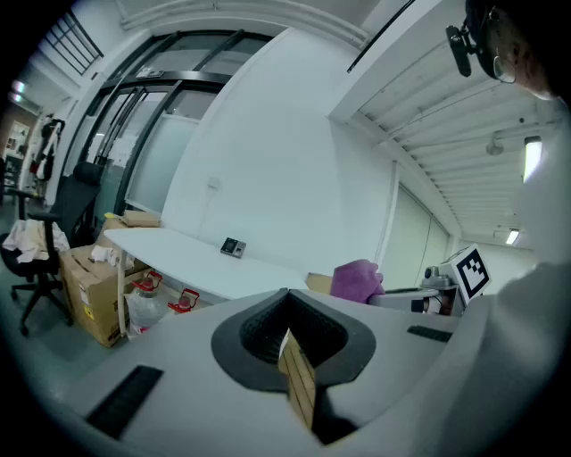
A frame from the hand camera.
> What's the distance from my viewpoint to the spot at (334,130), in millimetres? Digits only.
1289
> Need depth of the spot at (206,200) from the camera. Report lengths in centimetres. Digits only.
104.7
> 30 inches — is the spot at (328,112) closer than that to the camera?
no
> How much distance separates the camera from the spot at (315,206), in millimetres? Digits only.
1275
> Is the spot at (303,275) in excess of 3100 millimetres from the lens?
no
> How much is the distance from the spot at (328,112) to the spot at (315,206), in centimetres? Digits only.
117.2
